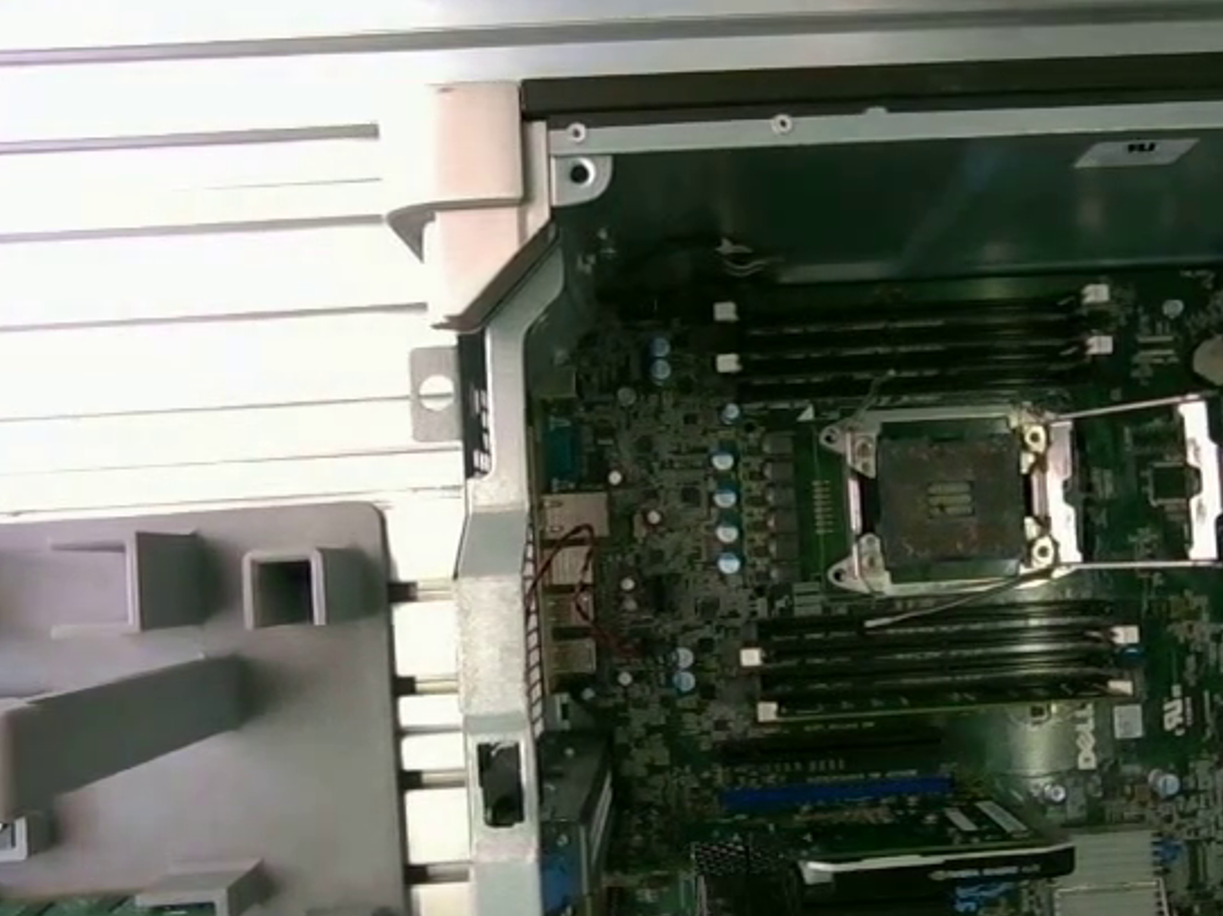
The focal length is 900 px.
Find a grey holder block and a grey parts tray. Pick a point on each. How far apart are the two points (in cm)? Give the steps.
Grey holder block: at (165, 594), depth ~ 34.9 cm
Grey parts tray: at (190, 842), depth ~ 36.9 cm
Offset in the image plane ~ 10.5 cm
Depth offset = 36.9 - 34.9 = 2.0 cm
Distance = sqrt(offset in the image plane**2 + depth offset**2) = sqrt(10.5**2 + 2.0**2) = 10.7 cm
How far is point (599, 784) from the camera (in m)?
0.310
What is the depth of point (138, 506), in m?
0.378
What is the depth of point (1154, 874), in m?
0.359
